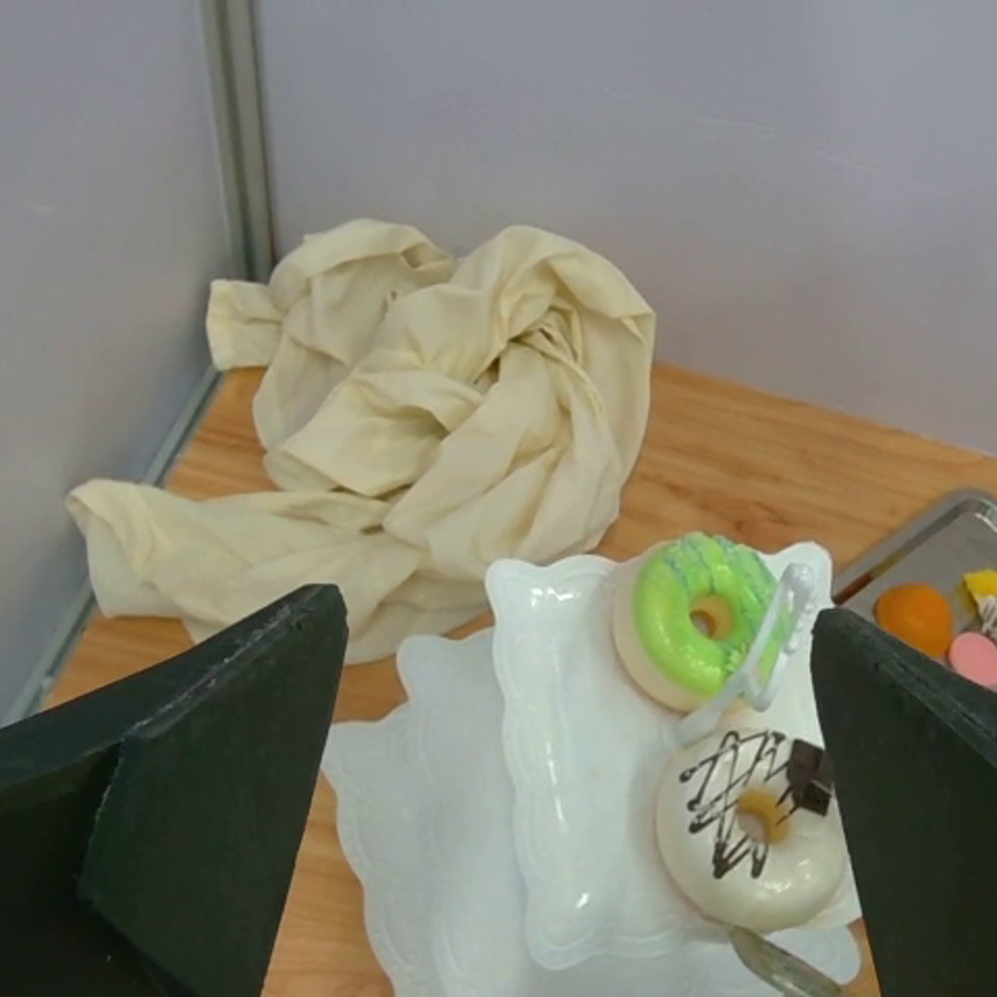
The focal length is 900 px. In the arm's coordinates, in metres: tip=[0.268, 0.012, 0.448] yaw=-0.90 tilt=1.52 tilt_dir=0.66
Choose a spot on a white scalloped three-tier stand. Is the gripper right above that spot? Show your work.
White scalloped three-tier stand: at (457, 763)
Spot straight below the gripper: (445, 959)
Offset right in the picture: about -0.004 m
Offset up in the picture: about 0.082 m
Picture right, in the arm's axes = (cos(yaw), sin(yaw)) = (cos(-0.90), sin(-0.90)) = (0.622, -0.783)
Picture up, in the arm's axes = (-sin(yaw), cos(yaw)) = (0.783, 0.622)
Move = offset right * picture right + offset up * picture up = -0.004 * (0.622, -0.783) + 0.082 * (0.783, 0.622) = (0.062, 0.054) m
Goal = tip + move = (0.268, 0.012) + (0.062, 0.054) = (0.330, 0.066) m
Distance to move = sqrt(0.062^2 + 0.054^2) = 0.082 m
Lined up (within 0.02 m)? 0.082 >= 0.02, so no
